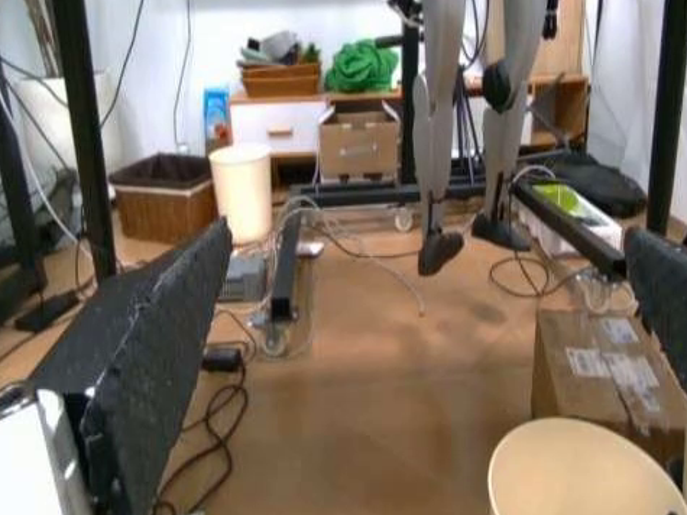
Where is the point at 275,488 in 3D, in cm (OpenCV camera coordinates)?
(-13.1, 34.4, 95.9)

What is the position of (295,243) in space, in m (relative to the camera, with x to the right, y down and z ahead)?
(-0.146, -0.034, 1.519)

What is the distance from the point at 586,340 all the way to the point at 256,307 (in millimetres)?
998

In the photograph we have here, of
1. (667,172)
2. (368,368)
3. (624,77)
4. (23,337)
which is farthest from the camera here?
(624,77)

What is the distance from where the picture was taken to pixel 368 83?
2232 millimetres

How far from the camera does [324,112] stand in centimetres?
226.0

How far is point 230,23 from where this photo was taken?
2474 millimetres

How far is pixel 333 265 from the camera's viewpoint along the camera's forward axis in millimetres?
1742

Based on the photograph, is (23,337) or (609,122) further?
(609,122)

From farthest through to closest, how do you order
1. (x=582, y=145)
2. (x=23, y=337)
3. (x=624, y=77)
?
(x=582, y=145), (x=624, y=77), (x=23, y=337)

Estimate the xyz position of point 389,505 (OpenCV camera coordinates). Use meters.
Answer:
(0.092, 0.355, 0.903)

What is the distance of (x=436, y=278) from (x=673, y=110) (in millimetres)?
868

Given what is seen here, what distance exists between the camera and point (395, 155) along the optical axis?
212.4 cm

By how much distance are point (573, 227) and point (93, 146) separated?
1.352 meters

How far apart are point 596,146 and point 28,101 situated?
106.37 inches

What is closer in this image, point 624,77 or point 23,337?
point 23,337

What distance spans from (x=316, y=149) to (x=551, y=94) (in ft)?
4.068

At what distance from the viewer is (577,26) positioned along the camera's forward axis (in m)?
2.202

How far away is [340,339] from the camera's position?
1359mm

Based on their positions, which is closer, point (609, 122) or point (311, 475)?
point (311, 475)

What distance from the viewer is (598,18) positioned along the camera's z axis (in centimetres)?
216.3

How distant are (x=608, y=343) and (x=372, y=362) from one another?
59.4 cm

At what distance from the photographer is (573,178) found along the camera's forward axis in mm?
2015
